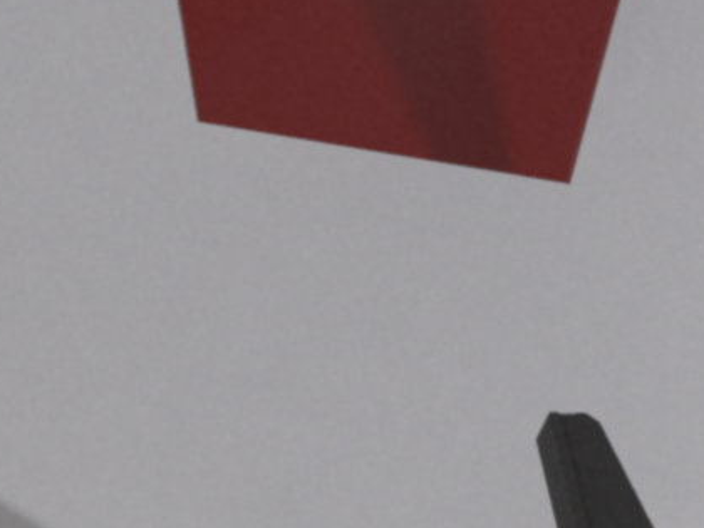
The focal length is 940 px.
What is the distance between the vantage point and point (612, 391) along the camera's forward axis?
190mm

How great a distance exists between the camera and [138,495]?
0.982 ft

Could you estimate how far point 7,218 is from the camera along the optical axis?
0.644 ft

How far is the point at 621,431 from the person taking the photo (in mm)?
200

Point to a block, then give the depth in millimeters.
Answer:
(404, 7), 104 millimeters
